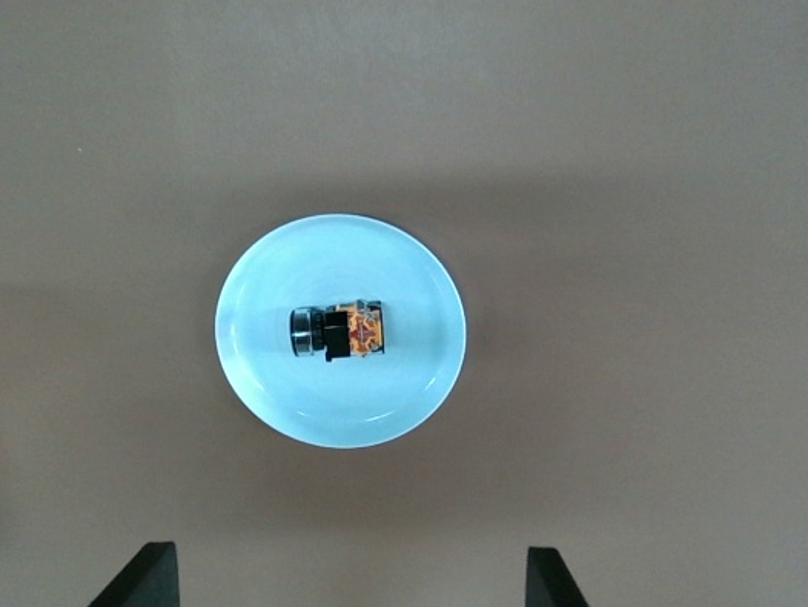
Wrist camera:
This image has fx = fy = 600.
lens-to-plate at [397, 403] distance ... 19 inches
